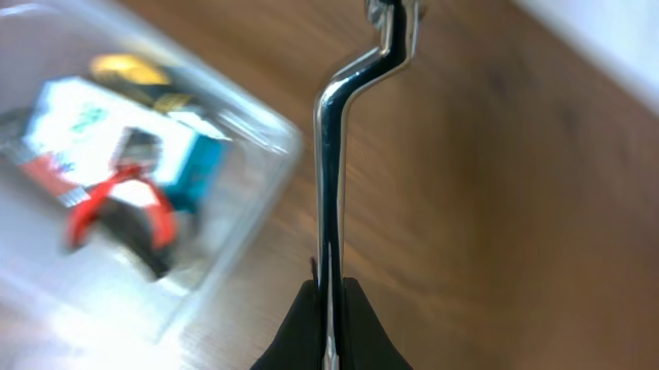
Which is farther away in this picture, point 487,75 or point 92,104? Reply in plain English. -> The more distant is point 487,75.
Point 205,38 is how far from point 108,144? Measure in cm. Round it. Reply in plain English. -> 13 cm
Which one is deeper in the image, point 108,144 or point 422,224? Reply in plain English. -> Point 422,224, I'd say.
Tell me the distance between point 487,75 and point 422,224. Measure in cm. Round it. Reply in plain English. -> Straight line: 18 cm.
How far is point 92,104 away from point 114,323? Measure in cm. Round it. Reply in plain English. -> I get 20 cm.
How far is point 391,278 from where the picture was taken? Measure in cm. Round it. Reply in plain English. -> 34 cm from the camera.
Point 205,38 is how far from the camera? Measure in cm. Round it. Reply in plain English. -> About 32 cm.
